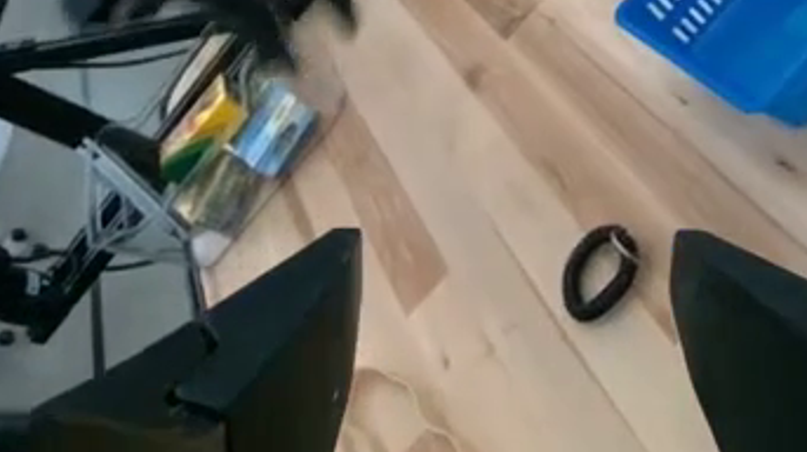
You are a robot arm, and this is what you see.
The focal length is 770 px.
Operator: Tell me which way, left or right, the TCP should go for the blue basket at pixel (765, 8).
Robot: Right.
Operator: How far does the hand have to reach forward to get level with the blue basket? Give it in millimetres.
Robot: About 328 millimeters.
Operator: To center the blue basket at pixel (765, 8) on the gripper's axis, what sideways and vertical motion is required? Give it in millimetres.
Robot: Right: 169 millimeters, down: 31 millimeters.
